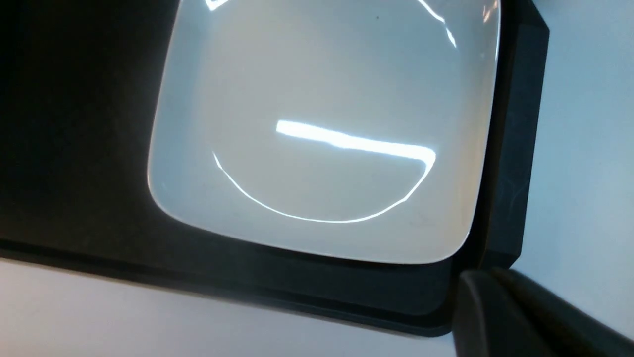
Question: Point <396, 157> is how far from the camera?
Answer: 34.3 cm

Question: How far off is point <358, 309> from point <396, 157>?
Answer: 11.7 cm

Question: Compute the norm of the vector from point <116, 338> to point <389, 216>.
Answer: 21.6 cm

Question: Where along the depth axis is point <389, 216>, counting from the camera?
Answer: 33.8 cm

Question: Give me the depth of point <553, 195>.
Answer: 35.0 cm

